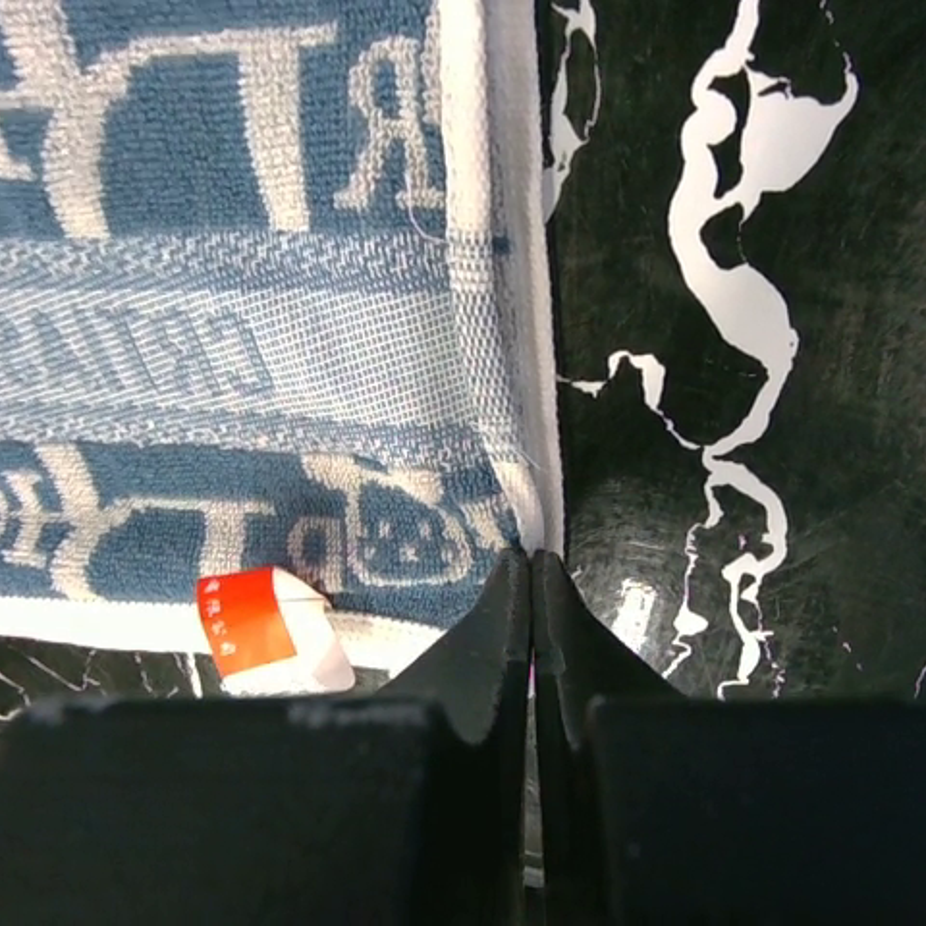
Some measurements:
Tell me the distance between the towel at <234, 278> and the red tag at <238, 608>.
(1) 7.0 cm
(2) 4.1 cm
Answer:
(1)
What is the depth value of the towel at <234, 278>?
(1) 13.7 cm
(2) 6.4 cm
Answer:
(1)
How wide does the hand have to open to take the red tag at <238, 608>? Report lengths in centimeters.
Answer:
1.6 cm.
